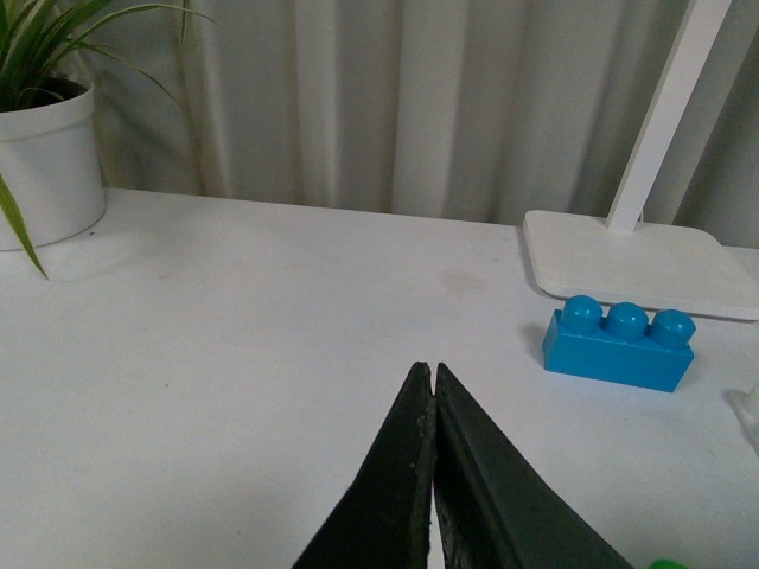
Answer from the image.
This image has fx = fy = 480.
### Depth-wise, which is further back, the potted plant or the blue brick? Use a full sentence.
Between the blue brick and the potted plant, the one that lies farther from the camera is the potted plant.

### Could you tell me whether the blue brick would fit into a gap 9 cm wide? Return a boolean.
True

